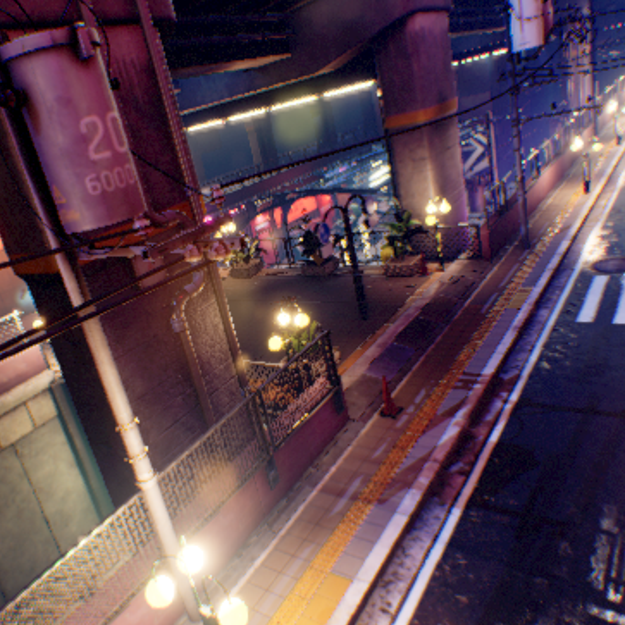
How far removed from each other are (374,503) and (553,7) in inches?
1752

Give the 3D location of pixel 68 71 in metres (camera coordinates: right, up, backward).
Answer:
(-2.02, 1.98, -4.33)

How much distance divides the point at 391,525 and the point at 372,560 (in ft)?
2.35

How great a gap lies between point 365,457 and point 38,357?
11.6 metres

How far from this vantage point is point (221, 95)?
68.8 ft

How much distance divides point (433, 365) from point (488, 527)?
4.89 m

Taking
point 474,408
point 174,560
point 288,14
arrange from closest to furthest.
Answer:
point 174,560
point 474,408
point 288,14

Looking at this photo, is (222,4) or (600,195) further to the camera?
(600,195)

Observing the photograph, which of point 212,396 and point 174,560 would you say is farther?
point 212,396

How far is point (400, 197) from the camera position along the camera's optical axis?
64.8 feet

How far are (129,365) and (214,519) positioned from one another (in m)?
2.67

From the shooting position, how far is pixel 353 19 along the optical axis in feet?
57.1

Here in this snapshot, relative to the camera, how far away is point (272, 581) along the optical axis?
791 centimetres

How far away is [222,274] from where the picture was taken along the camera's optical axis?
2365cm

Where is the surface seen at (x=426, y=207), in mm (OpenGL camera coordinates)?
(3794, 3617, -19465)

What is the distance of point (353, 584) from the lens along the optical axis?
7652 millimetres

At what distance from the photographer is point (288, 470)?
9.64 metres

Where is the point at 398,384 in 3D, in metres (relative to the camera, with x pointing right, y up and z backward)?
(1.83, -1.60, -12.46)

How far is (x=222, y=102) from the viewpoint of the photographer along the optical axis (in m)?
21.9

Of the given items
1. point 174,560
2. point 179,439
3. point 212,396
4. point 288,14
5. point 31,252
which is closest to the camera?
point 174,560

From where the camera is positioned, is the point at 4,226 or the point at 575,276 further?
the point at 575,276

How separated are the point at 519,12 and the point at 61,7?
43.0 ft

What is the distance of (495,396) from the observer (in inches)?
461
